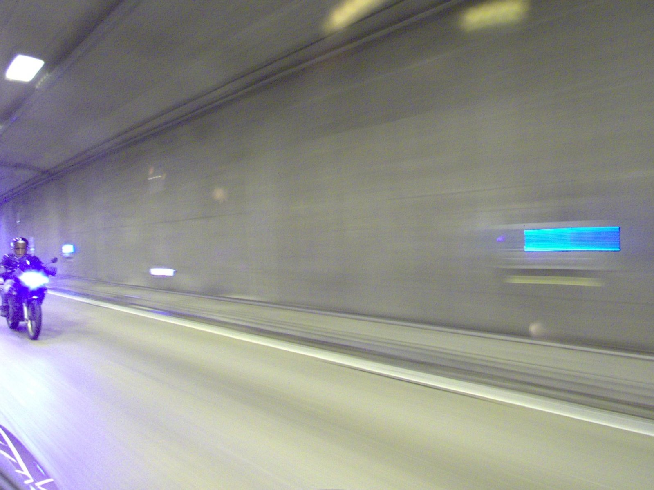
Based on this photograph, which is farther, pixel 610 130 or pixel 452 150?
pixel 452 150

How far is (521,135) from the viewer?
534 centimetres

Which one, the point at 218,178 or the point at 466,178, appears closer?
the point at 466,178

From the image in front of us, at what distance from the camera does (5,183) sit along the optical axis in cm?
2334

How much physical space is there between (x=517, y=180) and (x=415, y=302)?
2.31m

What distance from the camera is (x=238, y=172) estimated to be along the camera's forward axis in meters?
9.47

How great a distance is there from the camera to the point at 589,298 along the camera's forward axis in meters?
4.85

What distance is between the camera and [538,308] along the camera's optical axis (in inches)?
208

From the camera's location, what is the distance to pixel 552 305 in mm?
5174

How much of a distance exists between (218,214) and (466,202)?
6365mm

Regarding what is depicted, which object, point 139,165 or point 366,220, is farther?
point 139,165

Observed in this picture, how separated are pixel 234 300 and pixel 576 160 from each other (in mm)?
7654

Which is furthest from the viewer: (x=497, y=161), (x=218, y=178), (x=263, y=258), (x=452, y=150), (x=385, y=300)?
(x=218, y=178)

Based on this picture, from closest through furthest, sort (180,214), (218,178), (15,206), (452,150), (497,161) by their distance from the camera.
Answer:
(497,161) < (452,150) < (218,178) < (180,214) < (15,206)

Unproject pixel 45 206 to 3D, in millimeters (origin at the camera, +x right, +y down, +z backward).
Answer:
(-14520, -1919, -21299)

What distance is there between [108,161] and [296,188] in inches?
394

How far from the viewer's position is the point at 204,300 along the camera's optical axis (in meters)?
10.6

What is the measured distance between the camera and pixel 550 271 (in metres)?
5.17

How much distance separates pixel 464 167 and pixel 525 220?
116cm

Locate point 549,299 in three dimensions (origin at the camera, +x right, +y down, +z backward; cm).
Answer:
(283, 67, -513)

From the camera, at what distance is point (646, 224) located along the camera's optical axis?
4506 mm

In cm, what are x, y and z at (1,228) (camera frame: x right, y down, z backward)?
(-2445, -122, -3108)

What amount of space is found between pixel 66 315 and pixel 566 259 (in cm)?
1019
